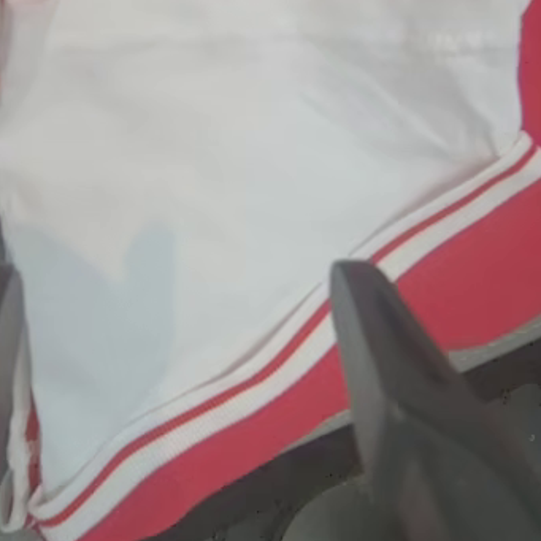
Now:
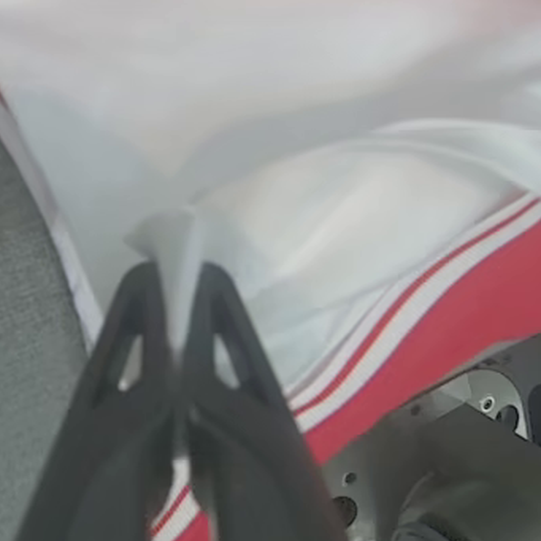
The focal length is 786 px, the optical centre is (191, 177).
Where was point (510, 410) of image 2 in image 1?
hidden
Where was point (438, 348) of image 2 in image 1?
hidden
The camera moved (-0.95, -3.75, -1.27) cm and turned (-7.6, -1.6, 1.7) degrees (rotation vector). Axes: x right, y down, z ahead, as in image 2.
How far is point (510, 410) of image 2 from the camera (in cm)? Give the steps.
Match in image 1: hidden, so can't triangulate
Depth by eye ≈ 53.8 cm
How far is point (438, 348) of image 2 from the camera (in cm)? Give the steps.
Match in image 1: hidden, so can't triangulate
Depth by eye ≈ 21.2 cm
